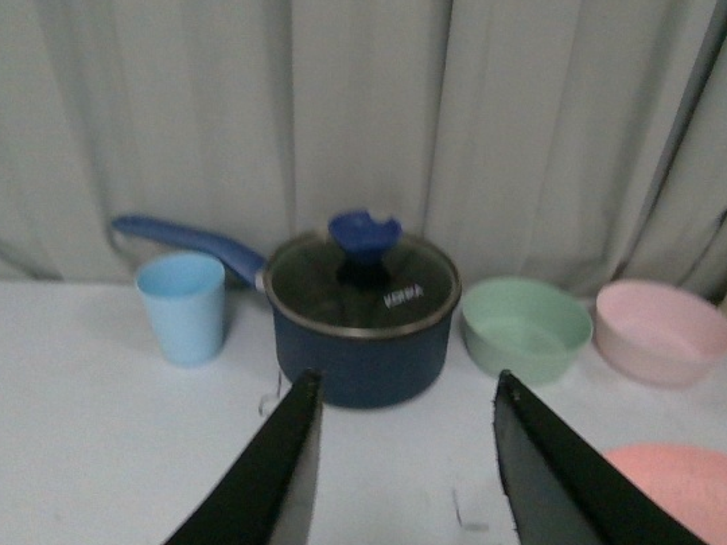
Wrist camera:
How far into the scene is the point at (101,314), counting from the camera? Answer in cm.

~55 cm.

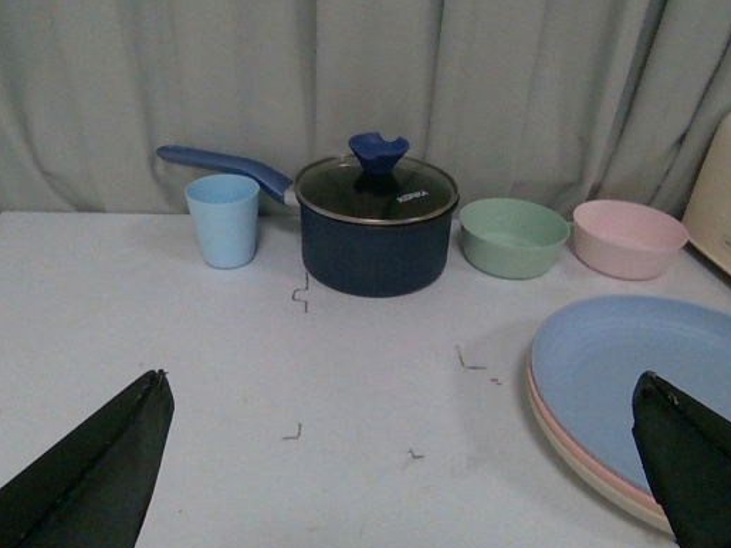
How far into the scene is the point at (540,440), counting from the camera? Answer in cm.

~43 cm.

